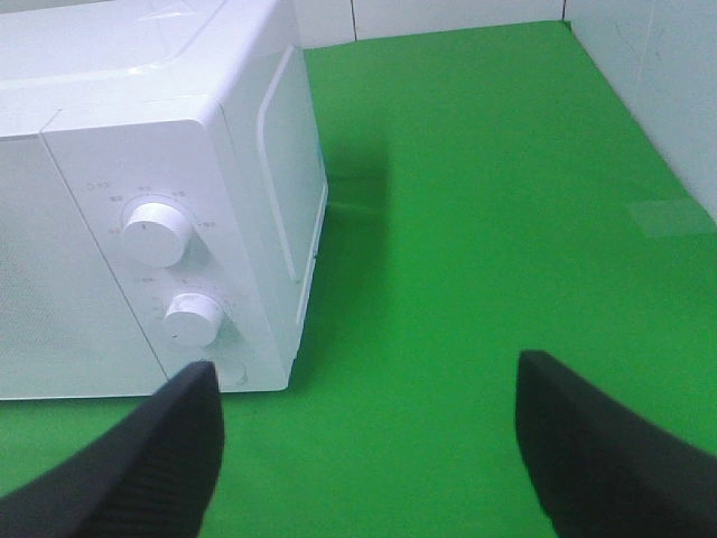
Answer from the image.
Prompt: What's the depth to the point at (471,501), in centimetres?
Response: 37.8 cm

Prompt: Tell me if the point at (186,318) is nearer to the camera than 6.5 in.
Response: no

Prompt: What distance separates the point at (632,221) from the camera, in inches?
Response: 22.6 in

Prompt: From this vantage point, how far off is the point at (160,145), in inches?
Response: 12.2 in

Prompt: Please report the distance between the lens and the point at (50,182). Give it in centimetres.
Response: 32.8 cm

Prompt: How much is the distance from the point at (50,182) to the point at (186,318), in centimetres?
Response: 11.6 cm

